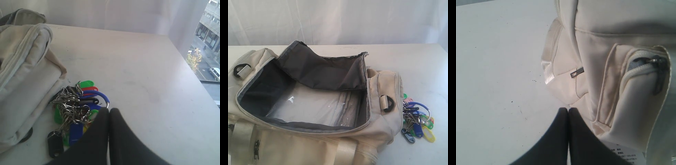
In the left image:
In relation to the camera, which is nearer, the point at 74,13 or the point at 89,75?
the point at 89,75

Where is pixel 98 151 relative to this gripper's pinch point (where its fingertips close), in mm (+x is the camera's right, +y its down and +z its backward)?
(-4, -2, 53)

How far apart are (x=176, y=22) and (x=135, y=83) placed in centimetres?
47.6

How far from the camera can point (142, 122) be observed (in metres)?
0.32

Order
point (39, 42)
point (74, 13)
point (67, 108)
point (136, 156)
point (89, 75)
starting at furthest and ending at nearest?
point (74, 13)
point (89, 75)
point (67, 108)
point (39, 42)
point (136, 156)

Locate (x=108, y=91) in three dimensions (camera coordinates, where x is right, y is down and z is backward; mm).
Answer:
(-2, 37, -387)

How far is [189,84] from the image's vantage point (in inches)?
17.31

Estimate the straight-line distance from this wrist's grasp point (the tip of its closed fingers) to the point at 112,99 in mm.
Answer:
247

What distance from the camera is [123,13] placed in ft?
2.40

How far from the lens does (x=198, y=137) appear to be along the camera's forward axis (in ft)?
1.01

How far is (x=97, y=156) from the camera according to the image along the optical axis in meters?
0.06

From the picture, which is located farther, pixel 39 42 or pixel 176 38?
pixel 176 38

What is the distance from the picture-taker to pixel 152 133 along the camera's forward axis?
306mm

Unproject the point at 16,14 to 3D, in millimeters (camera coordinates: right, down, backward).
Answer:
(-194, -126, -354)

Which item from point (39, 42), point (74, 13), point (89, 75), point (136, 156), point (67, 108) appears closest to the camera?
point (136, 156)

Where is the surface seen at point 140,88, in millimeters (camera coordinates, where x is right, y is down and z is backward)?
(75, 31, -408)

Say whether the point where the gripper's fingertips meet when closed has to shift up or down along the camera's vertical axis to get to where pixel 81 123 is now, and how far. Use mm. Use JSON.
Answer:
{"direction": "down", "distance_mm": 49}

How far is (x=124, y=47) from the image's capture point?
0.58 metres

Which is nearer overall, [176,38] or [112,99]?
[112,99]

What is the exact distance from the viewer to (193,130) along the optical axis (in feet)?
1.05

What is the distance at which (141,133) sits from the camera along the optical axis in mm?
302

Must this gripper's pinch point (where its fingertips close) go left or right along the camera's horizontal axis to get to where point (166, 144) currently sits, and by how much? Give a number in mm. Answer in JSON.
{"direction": "right", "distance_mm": 97}

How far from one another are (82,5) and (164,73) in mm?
457

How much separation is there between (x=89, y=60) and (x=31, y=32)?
24.7 cm

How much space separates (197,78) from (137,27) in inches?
15.48

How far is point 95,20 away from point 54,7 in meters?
0.18

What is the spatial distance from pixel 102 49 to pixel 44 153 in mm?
368
